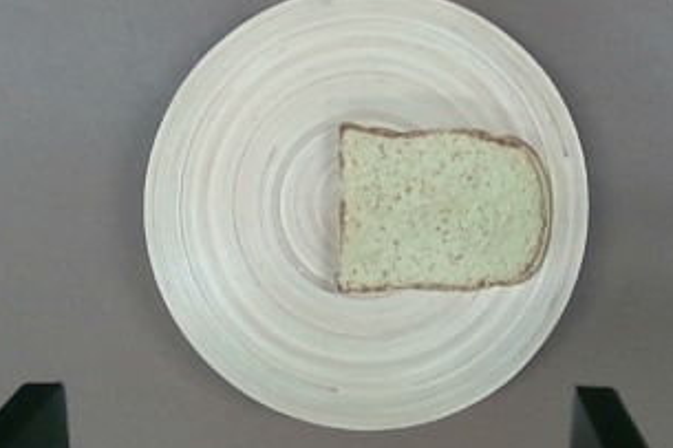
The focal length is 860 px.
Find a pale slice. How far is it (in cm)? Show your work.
Pixel: (442, 204)
Opposite edges: (340, 208), (548, 214)
Span in the image = √((548 - 340)² + (214 - 208)²) = 208 px
Actual span ≈ 14.0 cm
Depth = focal length × actual span / span in the image = 860 × 14.0 / 208 = 57.9 cm
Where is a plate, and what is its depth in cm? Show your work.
Pixel: (241, 179)
Opposite edges: (144, 207), (585, 207)
Span in the image = 585 - 144 = 441 px
Actual span ≈ 30.2 cm
Depth = focal length × actual span / span in the image = 860 × 30.2 / 441 = 58.9 cm
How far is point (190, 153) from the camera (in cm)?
59.2
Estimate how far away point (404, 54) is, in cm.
59.2
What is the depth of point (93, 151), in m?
0.62
